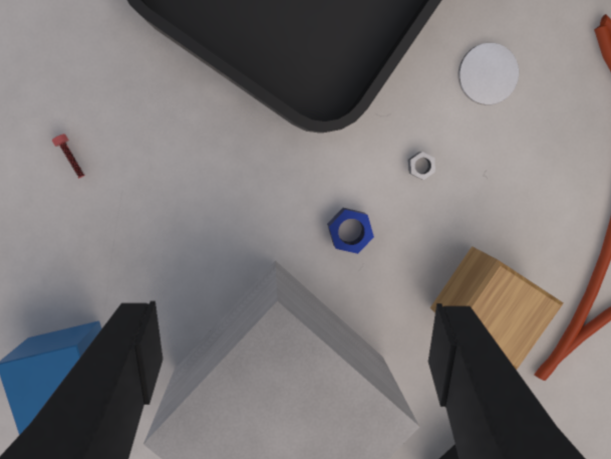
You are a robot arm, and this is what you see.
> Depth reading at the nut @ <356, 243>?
23.5 cm
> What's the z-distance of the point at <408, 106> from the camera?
23.6 cm
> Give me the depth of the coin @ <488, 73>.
23.4 cm
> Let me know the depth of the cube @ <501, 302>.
21.8 cm
